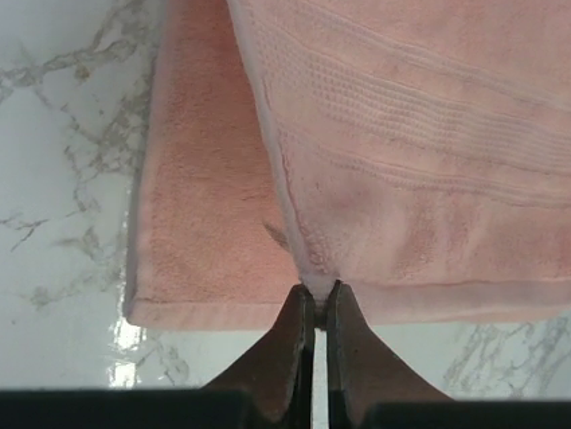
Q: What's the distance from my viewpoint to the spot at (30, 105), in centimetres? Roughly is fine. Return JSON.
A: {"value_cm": 20}
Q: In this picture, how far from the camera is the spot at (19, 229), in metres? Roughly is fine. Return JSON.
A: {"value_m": 0.21}
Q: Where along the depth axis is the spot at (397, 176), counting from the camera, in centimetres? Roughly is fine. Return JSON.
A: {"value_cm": 27}
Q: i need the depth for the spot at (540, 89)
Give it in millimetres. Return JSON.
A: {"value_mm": 322}
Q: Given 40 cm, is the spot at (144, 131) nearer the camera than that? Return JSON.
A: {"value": true}
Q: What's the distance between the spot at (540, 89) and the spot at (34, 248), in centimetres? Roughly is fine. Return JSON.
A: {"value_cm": 30}
